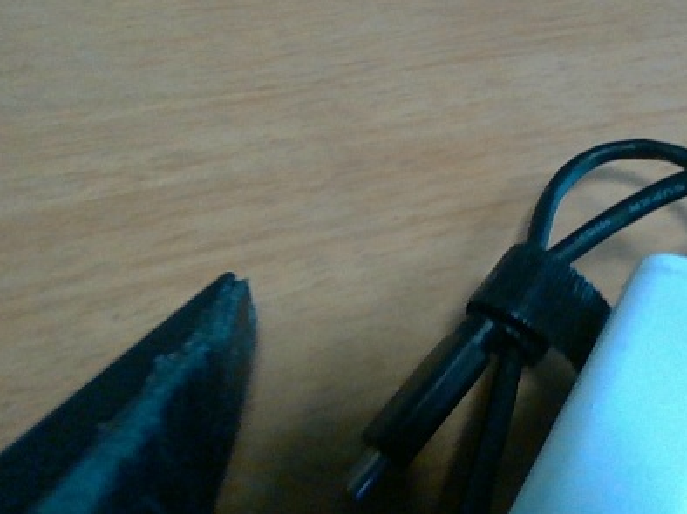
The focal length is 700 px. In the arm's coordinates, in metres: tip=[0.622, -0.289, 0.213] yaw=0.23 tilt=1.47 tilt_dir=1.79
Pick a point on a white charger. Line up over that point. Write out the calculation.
White charger: at (656, 434)
Spot straight below the gripper: (504, 332)
Gap right in the image ≈ 0.015 m
Gap up in the image ≈ -0.023 m
Image right, in the arm's axes = (cos(yaw), sin(yaw)) = (cos(0.23), sin(0.23)) = (0.974, 0.228)
Image up, in the arm's axes = (-sin(yaw), cos(yaw)) = (-0.228, 0.974)
Move = gap right · image right + gap up · image up = 0.015 · (0.974, 0.228) + (-0.023) · (-0.228, 0.974) = (0.020, -0.019) m
Target = tip + move = (0.622, -0.289) + (0.020, -0.019) = (0.642, -0.308) m
Length of the move = √(0.020² + (-0.019)²) = 0.028 m
Lined up to begin with (within 0.02 m)? 0.028 ≥ 0.02, so no
